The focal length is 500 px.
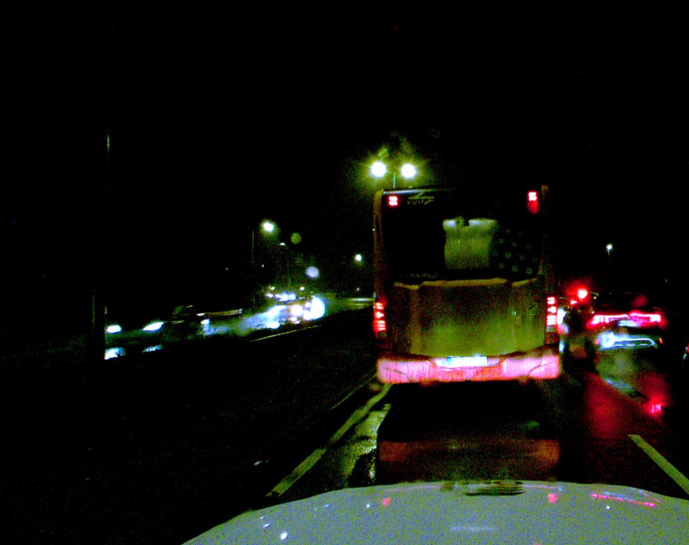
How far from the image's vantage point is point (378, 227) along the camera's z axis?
6.82 m

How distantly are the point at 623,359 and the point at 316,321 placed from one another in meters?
7.90

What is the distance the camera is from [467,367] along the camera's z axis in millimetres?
6416

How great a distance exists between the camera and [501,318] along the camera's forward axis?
6.31m

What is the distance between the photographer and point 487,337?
635 cm

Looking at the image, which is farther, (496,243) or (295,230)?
(295,230)

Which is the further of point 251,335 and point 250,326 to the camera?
point 250,326

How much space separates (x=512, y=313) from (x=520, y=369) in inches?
29.5

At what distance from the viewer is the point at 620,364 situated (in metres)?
8.51

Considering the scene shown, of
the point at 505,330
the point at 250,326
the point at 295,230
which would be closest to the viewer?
the point at 505,330

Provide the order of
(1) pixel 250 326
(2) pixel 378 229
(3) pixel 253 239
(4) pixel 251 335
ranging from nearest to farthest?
(2) pixel 378 229
(4) pixel 251 335
(1) pixel 250 326
(3) pixel 253 239

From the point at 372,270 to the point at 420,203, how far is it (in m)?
1.09

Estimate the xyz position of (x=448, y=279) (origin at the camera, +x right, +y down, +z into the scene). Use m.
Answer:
(1.35, 0.09, 6.53)

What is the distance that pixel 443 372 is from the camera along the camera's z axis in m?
6.48

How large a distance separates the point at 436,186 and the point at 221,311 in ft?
123

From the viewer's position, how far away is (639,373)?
8.22 metres

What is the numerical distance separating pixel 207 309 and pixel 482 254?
3272 centimetres

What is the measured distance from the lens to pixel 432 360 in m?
6.57

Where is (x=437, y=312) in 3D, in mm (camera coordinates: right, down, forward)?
(1219, 514, 6534)

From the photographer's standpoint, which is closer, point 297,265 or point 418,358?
point 418,358

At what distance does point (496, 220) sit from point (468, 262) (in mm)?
661

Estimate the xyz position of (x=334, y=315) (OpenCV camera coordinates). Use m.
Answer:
(-0.28, 1.41, 17.08)

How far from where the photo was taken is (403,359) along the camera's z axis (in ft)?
21.8
